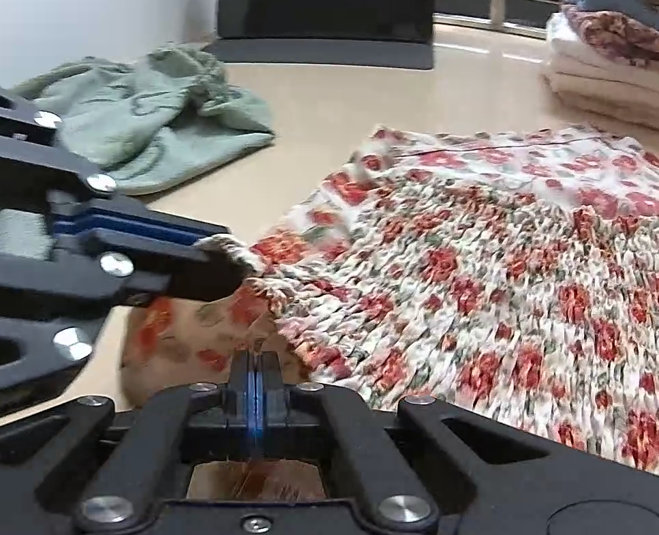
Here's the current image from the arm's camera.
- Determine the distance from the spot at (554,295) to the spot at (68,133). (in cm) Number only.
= 30.1
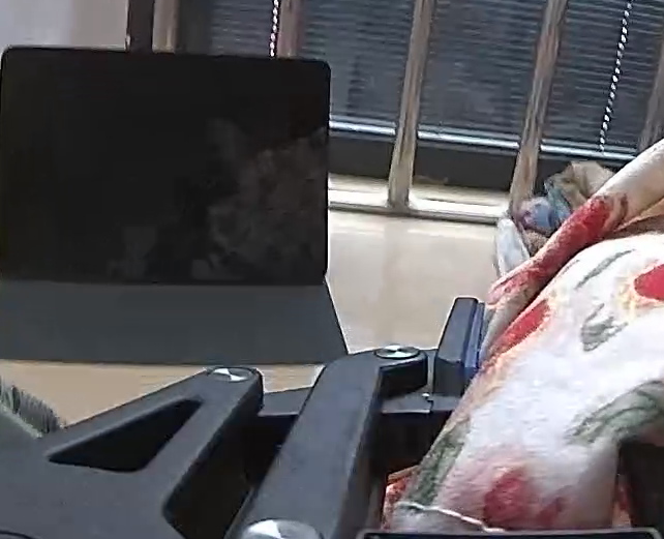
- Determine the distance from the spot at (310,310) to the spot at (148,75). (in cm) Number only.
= 22.5
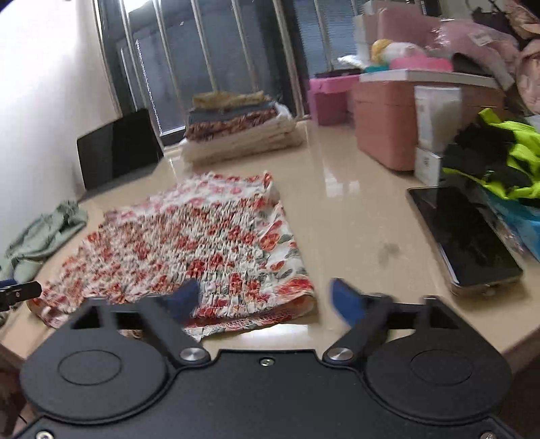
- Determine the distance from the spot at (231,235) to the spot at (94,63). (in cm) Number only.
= 104.2
